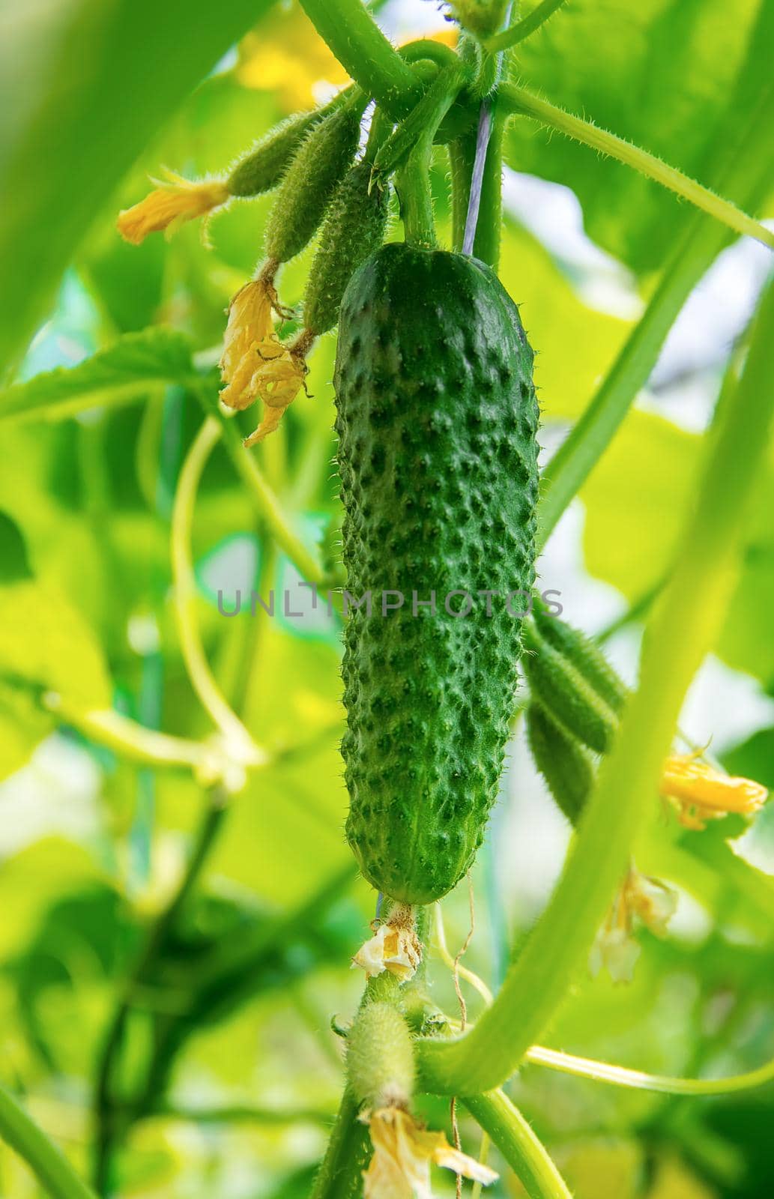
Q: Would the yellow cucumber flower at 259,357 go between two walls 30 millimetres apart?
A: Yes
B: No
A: A: Yes
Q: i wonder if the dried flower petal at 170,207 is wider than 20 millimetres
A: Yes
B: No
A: B: No
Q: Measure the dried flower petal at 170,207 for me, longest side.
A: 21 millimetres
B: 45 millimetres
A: A: 21 millimetres
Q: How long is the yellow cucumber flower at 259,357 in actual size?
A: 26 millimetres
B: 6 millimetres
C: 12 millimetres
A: A: 26 millimetres
